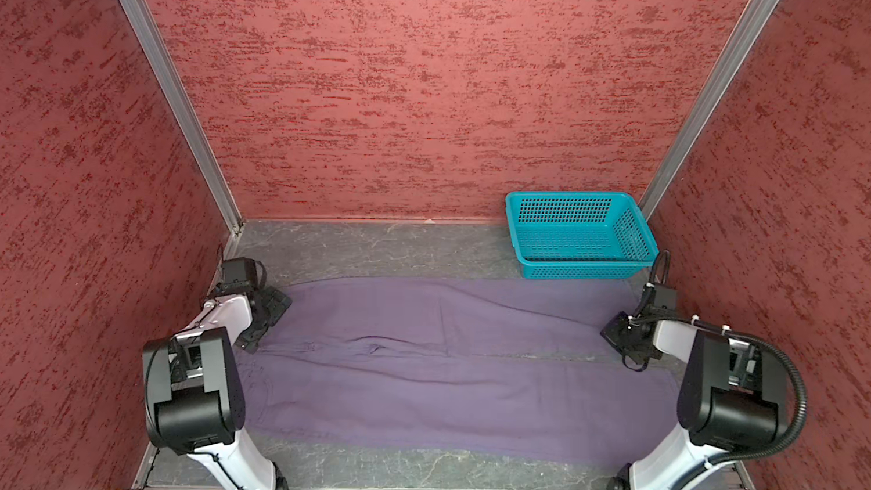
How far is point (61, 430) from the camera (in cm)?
66.4
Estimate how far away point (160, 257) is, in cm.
92.0
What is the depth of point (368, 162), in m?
1.10
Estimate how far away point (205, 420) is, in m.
0.48
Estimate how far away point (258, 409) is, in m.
0.88
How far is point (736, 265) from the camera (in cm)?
88.9
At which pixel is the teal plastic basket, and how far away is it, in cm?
(567, 235), 120.8 cm
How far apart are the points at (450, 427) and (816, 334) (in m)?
0.66
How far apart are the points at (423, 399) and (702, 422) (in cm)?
53.1
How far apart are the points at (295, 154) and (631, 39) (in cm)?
81.0
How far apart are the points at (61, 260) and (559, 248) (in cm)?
108.9
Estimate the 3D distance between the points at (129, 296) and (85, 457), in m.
0.28
